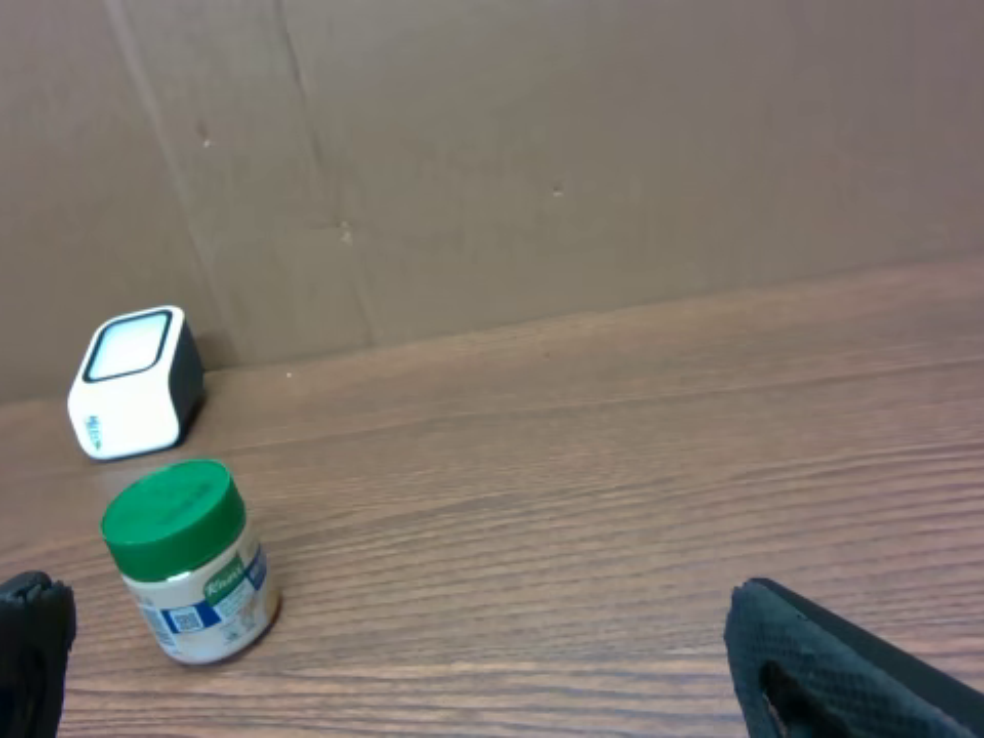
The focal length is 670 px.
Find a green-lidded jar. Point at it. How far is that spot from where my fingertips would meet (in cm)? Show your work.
Where the fingertips would meet: pixel (411, 610), depth ≈ 9.5 cm
Green-lidded jar: pixel (179, 536), depth ≈ 30.3 cm
Ahead = object depth - fingertip depth = 30.3 - 9.5 = 20.8 cm
Right of the fingertips ≈ -10.6 cm
Down from the fingertips ≈ 4.3 cm
Straight-line distance = √(ahead² + right² + down²) = √(20.8² + (-10.6)² + 4.3²) = 23.7 cm
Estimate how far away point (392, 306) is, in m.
0.638
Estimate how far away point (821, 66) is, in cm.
49.4
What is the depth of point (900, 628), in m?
0.268
